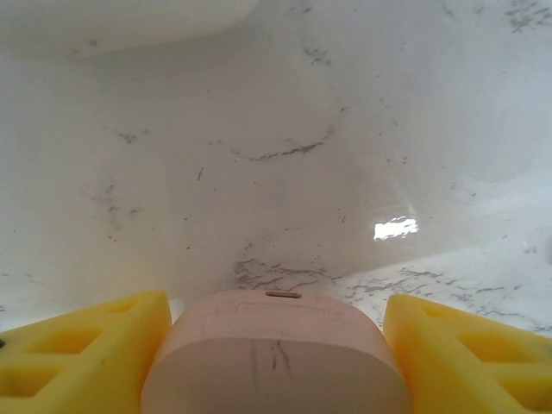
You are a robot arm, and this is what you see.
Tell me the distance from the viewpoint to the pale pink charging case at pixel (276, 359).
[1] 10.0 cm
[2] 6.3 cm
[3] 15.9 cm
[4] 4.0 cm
[2] 6.3 cm
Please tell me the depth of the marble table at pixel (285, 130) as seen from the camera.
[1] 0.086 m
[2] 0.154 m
[1] 0.086 m
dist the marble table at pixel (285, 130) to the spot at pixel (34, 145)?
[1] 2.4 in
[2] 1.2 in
[1] 2.4 in
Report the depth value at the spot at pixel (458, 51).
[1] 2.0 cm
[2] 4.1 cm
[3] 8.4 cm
[3] 8.4 cm
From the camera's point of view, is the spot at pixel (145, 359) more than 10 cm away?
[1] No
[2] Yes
[1] No
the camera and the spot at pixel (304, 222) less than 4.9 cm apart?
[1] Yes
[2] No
[2] No
